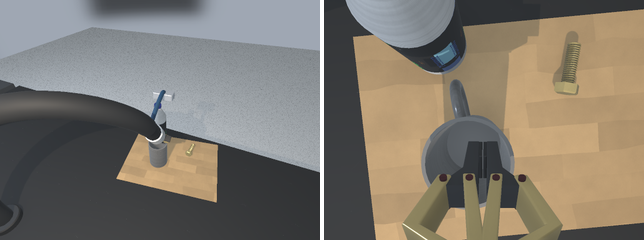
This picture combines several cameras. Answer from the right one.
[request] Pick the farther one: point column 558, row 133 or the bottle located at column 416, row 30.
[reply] point column 558, row 133
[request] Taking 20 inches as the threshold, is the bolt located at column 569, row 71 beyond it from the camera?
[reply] No
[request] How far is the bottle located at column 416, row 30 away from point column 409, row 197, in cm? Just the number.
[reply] 21.8
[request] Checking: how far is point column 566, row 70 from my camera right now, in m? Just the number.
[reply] 0.267
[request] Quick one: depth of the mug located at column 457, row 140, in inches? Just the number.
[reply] 11.1
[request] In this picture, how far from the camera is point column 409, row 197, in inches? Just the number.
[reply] 11.3
